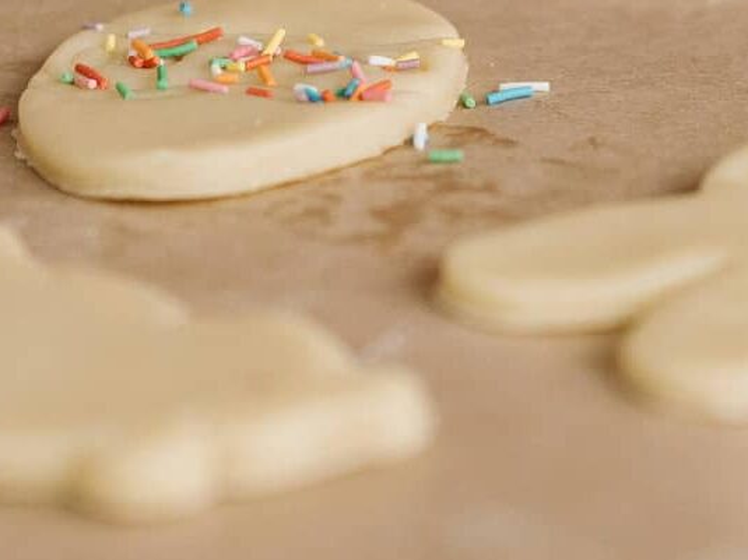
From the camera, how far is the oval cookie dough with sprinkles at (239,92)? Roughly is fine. About 37 centimeters
